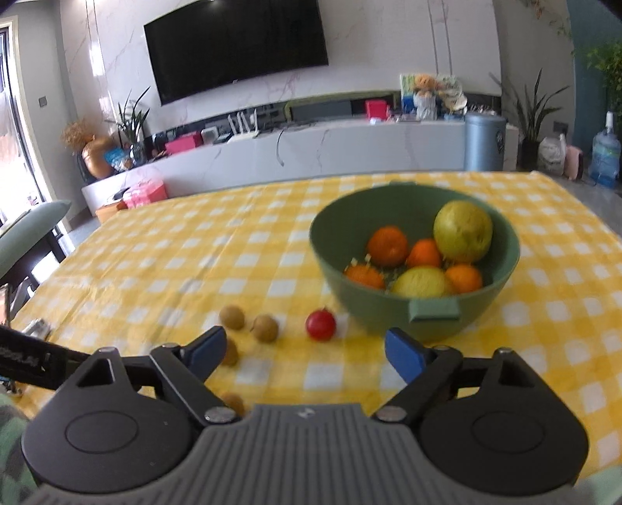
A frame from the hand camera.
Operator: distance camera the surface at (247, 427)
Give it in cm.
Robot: Approx. 5.2 centimetres.
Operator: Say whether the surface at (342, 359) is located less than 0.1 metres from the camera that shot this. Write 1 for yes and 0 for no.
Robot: 0
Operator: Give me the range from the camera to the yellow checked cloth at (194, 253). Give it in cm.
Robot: Approx. 43.8 centimetres.
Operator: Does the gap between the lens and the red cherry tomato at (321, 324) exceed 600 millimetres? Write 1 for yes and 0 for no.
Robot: 0
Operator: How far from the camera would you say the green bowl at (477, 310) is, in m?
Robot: Approx. 0.192 metres.
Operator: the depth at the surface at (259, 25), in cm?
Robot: Approx. 137.2 centimetres.
